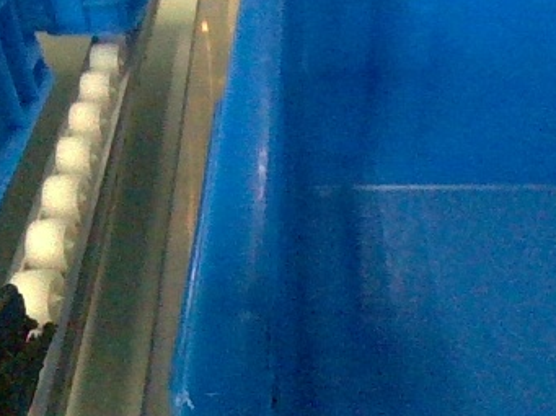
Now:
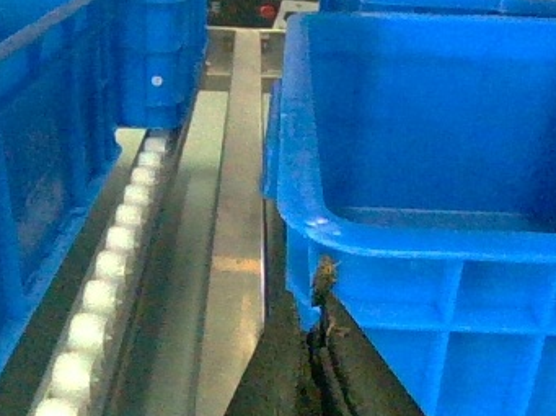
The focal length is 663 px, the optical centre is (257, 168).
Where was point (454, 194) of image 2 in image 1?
[517, 163]
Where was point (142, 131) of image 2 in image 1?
[86, 37]
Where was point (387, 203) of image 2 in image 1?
[418, 176]
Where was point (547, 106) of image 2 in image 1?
out of view
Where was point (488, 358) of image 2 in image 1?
out of view
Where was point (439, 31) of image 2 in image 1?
out of view
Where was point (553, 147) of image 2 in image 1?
out of view
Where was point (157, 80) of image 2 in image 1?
out of view
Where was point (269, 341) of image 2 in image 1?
on the gripper
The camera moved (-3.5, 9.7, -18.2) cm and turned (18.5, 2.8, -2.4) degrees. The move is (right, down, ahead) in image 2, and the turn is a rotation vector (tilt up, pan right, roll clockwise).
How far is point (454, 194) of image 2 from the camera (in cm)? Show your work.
In image 1: (517, 163)
Lens distortion: small
Without the rotation = (517, 163) rotated by (-18.5, -2.8, 2.4) degrees = (488, 393)
Parallax in y = 393 - 194 = 199 px
Pixels from centre = 393 - 168 = 225 px
Depth = (focal length * move down - pixels from centre * move ahead) / parallax = (663 * 9.7 - 225 * (-18.2)) / 199 = (6431.1 - (-4095)) / 199 = 10526.1 / 199 = 52.9 cm
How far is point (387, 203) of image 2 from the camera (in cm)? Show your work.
In image 1: (418, 176)
Lens distortion: small
Without the rotation = (418, 176) rotated by (-18.5, -2.8, 2.4) degrees = (387, 404)
Parallax in y = 404 - 203 = 201 px
Pixels from centre = 404 - 168 = 236 px
Depth = (focal length * move down - pixels from centre * move ahead) / parallax = (663 * 9.7 - 236 * (-18.2)) / 201 = (6431.1 - (-4295.2)) / 201 = 10726.3 / 201 = 53.4 cm
